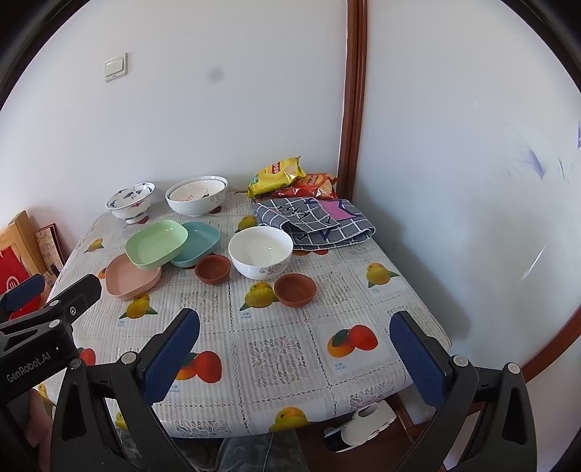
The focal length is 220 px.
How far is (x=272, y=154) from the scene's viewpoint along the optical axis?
0.737 metres

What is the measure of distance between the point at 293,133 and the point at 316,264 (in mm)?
500

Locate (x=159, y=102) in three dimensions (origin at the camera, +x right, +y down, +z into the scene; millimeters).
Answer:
(-438, -467, 510)

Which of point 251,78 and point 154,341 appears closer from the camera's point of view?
point 154,341

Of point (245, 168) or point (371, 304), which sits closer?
point (371, 304)

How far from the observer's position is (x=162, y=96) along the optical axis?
0.500 m

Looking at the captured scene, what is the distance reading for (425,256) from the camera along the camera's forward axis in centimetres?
52.6

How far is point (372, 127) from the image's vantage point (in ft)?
2.086

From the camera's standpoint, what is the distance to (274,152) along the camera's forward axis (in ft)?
2.406

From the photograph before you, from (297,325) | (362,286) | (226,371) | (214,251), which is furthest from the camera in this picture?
(214,251)

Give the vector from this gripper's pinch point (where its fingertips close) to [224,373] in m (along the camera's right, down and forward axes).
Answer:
(-0.103, 0.145, 0.147)

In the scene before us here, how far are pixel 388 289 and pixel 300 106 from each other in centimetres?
63.8

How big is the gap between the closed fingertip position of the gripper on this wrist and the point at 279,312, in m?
0.253

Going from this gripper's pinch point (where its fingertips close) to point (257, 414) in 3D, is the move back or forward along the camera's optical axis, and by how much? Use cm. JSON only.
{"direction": "forward", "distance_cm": 10.2}

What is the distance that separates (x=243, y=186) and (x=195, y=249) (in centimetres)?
36.8

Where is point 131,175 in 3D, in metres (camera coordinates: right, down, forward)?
(-0.583, -0.256, 0.609)

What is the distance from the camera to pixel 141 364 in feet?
0.199

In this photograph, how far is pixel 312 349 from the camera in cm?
31.7

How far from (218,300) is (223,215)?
309mm

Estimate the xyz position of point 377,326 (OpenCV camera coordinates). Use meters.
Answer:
(0.141, 0.136, 0.351)

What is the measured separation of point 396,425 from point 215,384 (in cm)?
69.4

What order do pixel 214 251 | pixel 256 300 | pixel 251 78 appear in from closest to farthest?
pixel 256 300, pixel 214 251, pixel 251 78

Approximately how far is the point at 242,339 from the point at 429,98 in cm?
66.1

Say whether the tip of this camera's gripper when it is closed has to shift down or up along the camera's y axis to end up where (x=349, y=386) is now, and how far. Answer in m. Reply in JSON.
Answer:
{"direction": "down", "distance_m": 0.162}

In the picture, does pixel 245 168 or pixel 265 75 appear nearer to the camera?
pixel 265 75

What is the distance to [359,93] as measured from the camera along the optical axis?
2.020 feet

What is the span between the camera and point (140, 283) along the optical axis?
0.385 metres
